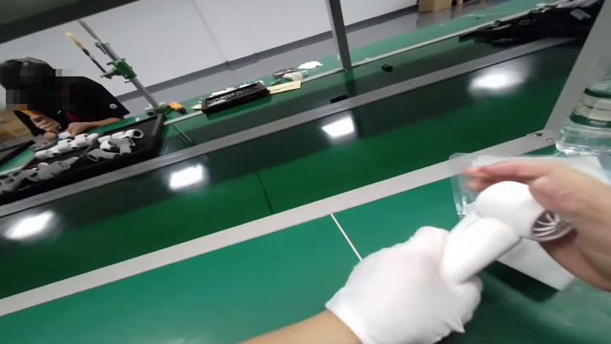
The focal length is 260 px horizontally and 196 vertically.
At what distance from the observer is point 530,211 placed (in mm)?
176

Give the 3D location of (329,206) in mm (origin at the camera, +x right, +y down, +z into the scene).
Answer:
(36, 72, 413)

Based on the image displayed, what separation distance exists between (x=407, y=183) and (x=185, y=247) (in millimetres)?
363

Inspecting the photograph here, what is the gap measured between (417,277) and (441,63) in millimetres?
1111

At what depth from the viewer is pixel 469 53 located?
104.2 centimetres

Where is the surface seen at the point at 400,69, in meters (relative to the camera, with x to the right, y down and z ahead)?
(0.358, -0.514, 1.017)

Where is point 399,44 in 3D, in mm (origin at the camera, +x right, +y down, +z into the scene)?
(465, -843, 1343)

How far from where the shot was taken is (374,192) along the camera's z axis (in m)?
0.42

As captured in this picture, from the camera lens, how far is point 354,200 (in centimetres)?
41.0

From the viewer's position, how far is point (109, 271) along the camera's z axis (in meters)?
0.35

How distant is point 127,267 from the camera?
36.0cm

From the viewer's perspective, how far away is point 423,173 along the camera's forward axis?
0.43 m

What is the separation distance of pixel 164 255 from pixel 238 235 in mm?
115

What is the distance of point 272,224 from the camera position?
39.3 cm

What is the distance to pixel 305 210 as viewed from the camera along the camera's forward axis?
16.23 inches
